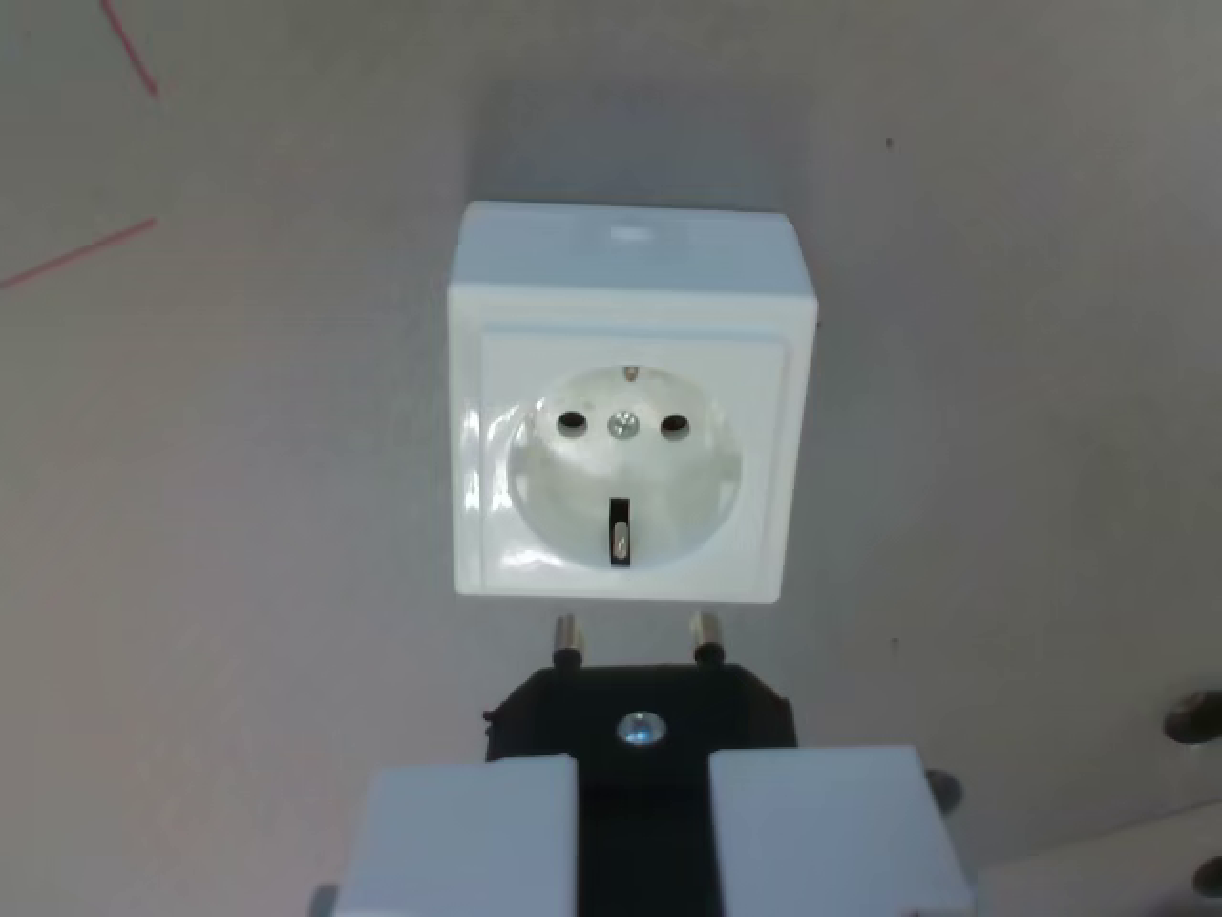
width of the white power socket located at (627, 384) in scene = 5.9 cm
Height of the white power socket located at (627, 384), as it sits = 5.3 cm
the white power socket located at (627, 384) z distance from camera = 20.5 cm
